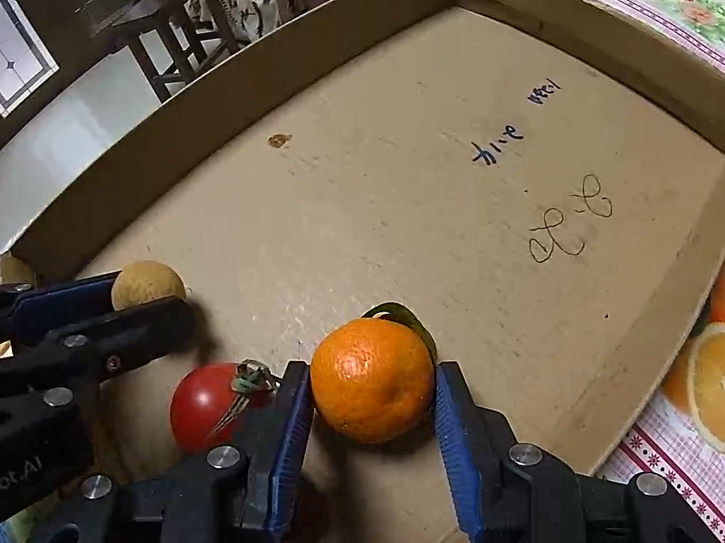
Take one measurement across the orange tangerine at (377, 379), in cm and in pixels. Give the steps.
Actual size ≈ 3.4 cm
Edges: (346, 322), (406, 433)
Size in pixels = √((406 - 346)² + (433 - 322)²) = 126 px
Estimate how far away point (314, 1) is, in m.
1.263
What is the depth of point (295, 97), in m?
0.218
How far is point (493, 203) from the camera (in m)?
0.163
